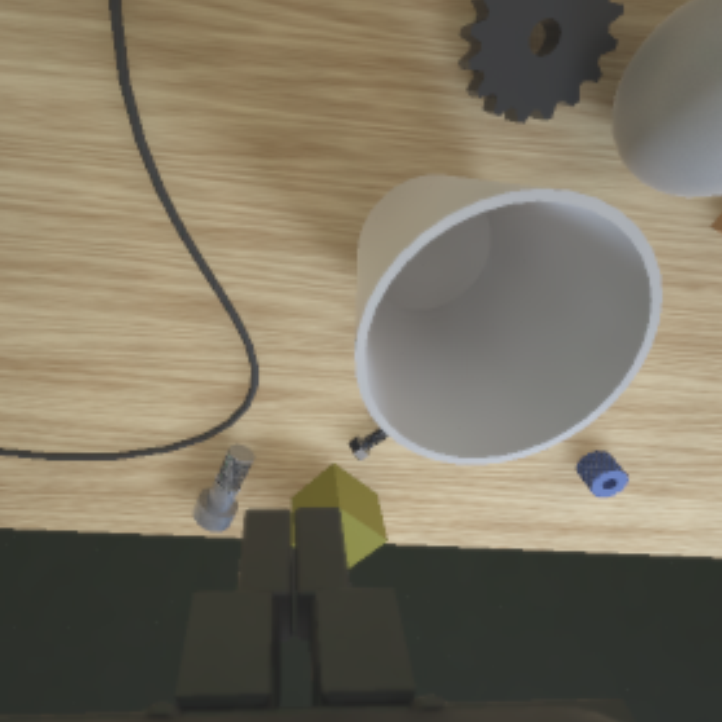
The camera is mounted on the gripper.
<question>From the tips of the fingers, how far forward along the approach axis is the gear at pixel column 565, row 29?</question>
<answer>about 0.145 m</answer>
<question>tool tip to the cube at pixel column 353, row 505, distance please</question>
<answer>about 0.182 m</answer>
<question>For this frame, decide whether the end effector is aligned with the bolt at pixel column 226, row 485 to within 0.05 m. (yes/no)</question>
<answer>no</answer>
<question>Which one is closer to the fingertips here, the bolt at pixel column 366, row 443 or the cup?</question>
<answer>the cup</answer>
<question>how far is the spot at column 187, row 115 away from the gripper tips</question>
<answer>about 0.180 m</answer>
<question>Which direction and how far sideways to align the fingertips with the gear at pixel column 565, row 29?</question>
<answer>right: 0.101 m</answer>
